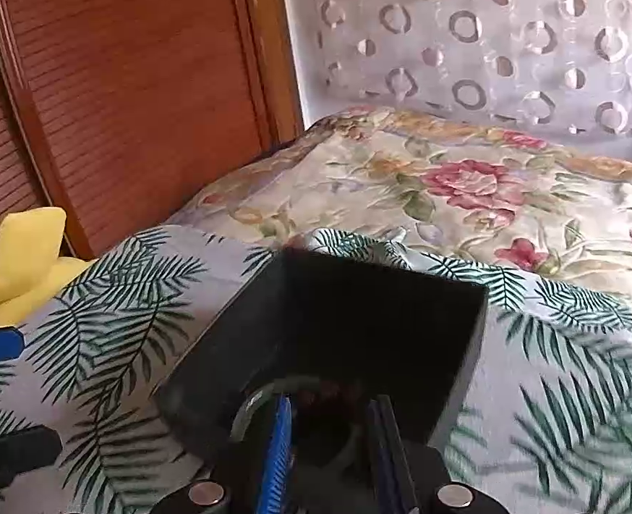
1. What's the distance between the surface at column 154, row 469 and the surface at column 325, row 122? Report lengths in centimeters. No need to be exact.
130 cm
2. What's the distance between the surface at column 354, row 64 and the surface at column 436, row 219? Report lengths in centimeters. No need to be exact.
147 cm
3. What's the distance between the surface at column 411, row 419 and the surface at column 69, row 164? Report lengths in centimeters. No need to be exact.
89 cm
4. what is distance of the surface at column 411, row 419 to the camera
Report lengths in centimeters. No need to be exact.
22 cm
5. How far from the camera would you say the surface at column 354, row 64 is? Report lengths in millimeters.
2068 mm
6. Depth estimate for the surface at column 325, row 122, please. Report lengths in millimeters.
1391 mm
